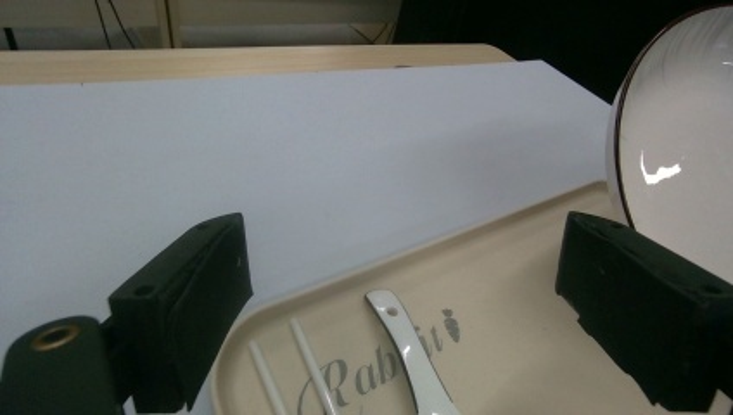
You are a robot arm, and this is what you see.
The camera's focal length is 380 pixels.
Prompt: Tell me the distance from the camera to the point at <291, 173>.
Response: approx. 27cm

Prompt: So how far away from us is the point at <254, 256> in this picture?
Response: approx. 22cm

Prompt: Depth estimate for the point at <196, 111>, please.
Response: approx. 30cm

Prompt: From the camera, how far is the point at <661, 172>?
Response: approx. 21cm

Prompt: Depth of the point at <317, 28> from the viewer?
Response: approx. 171cm

